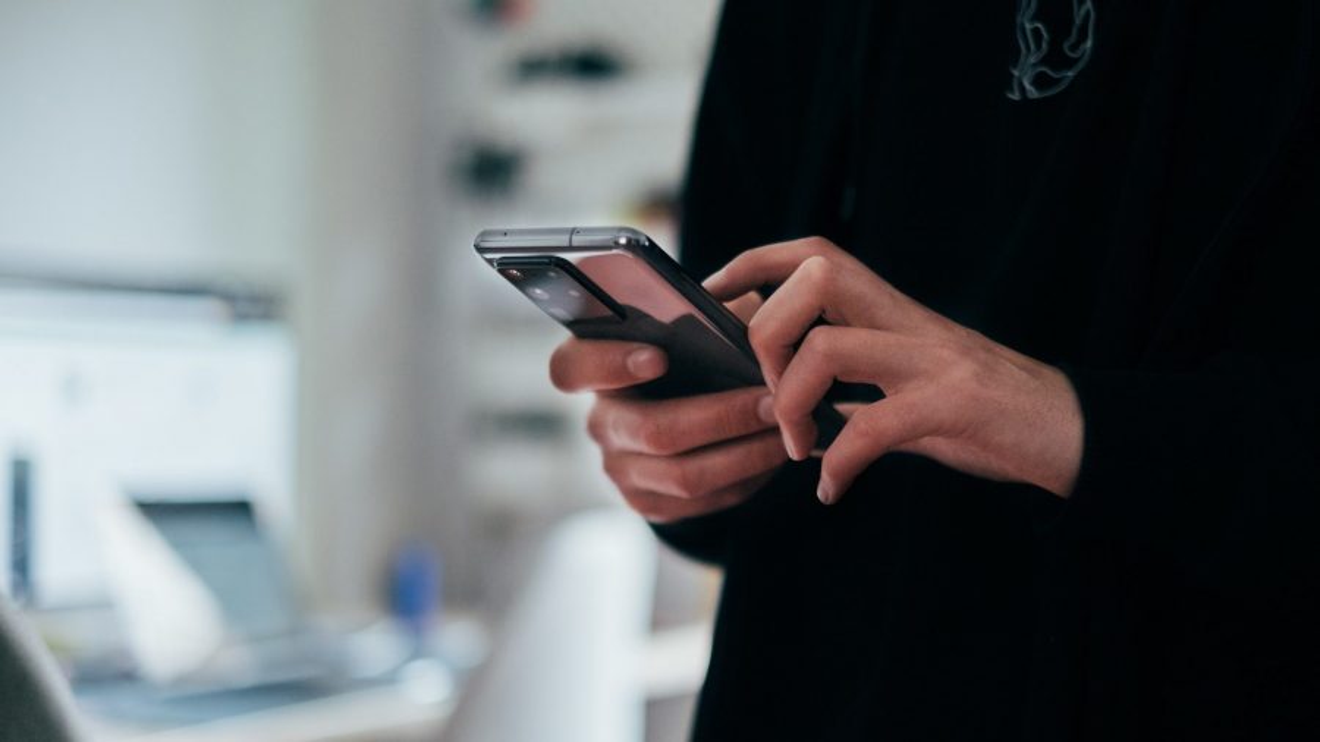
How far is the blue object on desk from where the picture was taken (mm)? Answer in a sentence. It's roughly 2191 mm from the lens.
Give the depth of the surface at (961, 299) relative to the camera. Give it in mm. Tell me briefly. Close to 979 mm.
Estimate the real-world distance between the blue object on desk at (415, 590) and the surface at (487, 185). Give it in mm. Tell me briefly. Roughly 746 mm.
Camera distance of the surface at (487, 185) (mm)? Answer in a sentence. That's 2766 mm.
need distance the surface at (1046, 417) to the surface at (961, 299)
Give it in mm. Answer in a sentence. It comes to 125 mm.
